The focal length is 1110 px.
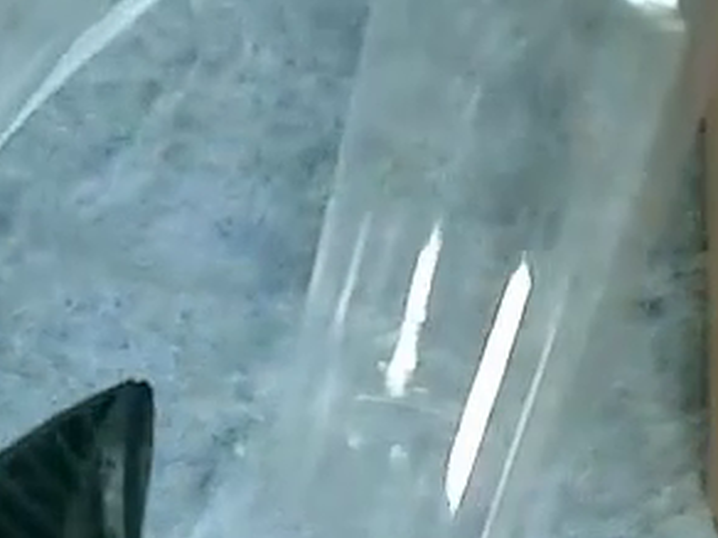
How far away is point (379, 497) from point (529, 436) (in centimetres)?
2.7

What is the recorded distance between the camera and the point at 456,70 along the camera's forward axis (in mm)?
160

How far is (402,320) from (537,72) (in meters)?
0.044

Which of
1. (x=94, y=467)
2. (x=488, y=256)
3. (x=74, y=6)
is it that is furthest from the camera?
(x=488, y=256)

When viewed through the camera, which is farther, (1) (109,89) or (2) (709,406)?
(2) (709,406)

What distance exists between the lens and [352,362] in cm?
18.1

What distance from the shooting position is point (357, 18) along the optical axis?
15.6cm

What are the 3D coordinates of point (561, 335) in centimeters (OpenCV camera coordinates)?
(3.2, 1.0, 18.1)

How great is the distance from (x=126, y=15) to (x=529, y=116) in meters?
0.060

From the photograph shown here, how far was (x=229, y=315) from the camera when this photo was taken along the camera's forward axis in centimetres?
17.6

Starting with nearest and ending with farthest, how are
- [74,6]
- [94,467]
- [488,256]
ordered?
[94,467], [74,6], [488,256]

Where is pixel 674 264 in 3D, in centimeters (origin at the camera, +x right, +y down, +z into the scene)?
(4.8, -0.1, 17.6)

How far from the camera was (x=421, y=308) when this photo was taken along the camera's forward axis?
177mm

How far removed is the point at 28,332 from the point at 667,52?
4.16 inches

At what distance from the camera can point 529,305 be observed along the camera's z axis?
0.584 ft

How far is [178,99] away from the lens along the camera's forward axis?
0.522ft

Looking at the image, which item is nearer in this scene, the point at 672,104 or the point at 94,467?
the point at 94,467

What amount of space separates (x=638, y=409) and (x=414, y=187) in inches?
2.13

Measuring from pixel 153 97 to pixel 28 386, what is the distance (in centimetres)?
5.5

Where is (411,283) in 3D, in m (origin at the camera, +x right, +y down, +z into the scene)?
(0.008, 0.002, 0.175)

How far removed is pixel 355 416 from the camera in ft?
0.608

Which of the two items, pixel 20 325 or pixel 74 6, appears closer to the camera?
pixel 74 6

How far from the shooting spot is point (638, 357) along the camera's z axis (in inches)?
7.21
